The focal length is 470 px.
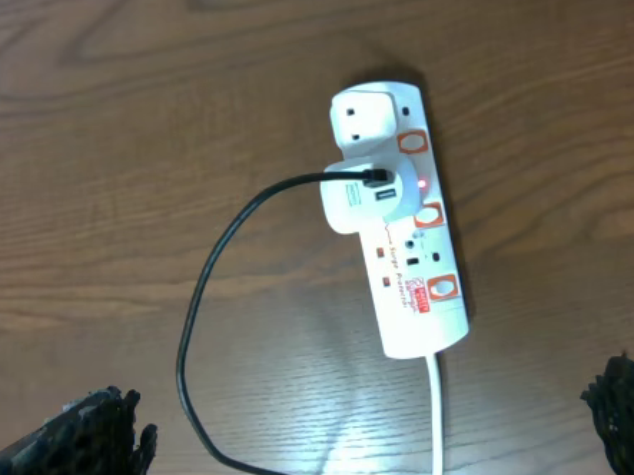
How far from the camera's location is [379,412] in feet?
1.266

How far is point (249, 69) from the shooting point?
405 millimetres

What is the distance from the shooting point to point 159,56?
42.8 cm

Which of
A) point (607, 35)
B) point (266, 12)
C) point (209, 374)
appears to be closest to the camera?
point (607, 35)

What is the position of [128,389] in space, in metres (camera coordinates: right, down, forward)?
(-0.179, 0.145, 0.450)

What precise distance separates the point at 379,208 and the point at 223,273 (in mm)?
168

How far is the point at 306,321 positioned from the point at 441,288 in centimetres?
12.2

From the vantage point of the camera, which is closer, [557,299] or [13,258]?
[557,299]

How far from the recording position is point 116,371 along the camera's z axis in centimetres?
45.3

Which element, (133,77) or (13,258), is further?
(13,258)

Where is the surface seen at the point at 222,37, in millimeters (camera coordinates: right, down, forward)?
(-81, -174, 411)

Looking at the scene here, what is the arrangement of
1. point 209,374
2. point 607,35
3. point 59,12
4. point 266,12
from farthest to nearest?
1. point 59,12
2. point 209,374
3. point 266,12
4. point 607,35

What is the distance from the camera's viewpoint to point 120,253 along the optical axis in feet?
1.464

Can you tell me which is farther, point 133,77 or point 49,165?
point 49,165

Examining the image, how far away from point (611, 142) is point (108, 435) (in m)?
0.369

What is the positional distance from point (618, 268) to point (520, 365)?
0.343ft

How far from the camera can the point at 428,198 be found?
0.342 metres

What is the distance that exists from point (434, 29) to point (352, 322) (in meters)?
0.246

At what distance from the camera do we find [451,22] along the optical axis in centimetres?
35.8

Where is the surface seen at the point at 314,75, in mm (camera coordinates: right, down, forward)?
(-2, -135, 389)

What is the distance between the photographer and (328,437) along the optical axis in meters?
0.399

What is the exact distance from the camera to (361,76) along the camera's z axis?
14.89 inches

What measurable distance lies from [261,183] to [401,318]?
0.542 feet
